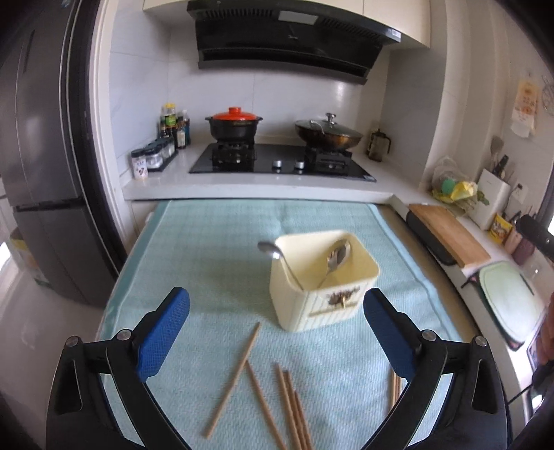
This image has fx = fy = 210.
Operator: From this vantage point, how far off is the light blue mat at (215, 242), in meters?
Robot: Roughly 0.540 meters.
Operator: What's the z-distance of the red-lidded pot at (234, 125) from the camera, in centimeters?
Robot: 78.4 centimeters or so.
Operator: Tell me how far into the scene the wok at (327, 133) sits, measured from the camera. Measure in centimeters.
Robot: I'd estimate 78.0 centimeters.
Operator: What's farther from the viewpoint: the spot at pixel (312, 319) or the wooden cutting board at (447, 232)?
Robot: The wooden cutting board at (447, 232).
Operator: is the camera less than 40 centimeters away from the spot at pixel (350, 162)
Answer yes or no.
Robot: No
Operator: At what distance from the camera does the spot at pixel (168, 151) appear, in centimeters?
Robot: That's 83.5 centimeters.
